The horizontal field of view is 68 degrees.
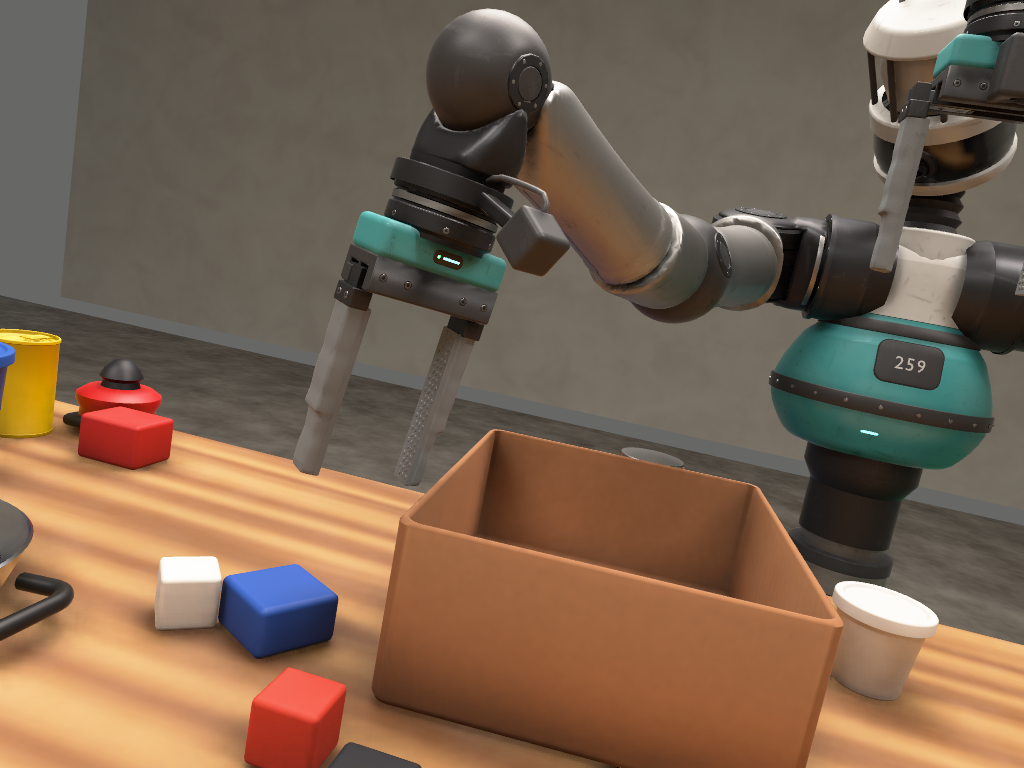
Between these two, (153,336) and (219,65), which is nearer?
(153,336)

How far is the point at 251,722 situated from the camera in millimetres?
328

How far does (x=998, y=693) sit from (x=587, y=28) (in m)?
5.857

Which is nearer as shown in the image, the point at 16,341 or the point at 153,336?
the point at 16,341

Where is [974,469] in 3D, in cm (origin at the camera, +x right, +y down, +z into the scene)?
(328.9, 60.8, 539.1)

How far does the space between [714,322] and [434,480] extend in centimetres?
303.3

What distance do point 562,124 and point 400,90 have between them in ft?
19.896

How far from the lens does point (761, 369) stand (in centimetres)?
563.6

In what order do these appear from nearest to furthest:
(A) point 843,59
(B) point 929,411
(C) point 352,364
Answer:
(C) point 352,364
(B) point 929,411
(A) point 843,59

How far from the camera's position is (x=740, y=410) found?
5.701 metres

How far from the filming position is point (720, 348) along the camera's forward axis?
5.684 meters

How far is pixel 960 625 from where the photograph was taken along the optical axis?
2.872 metres

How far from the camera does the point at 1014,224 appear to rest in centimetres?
516.9

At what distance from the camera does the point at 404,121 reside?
6.028 metres

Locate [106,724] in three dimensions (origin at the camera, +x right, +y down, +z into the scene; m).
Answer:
(-0.183, 0.153, 0.341)

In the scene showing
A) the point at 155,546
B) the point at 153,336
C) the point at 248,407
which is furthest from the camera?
the point at 153,336

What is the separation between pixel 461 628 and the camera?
1.243ft

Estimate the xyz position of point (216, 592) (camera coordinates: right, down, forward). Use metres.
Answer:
(-0.168, 0.118, 0.430)

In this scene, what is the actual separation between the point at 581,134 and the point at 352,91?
20.390 ft

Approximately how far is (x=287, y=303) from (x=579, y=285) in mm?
2490

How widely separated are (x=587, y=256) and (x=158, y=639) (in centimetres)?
35.2

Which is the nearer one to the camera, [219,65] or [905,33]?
[905,33]

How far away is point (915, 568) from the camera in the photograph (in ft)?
11.442
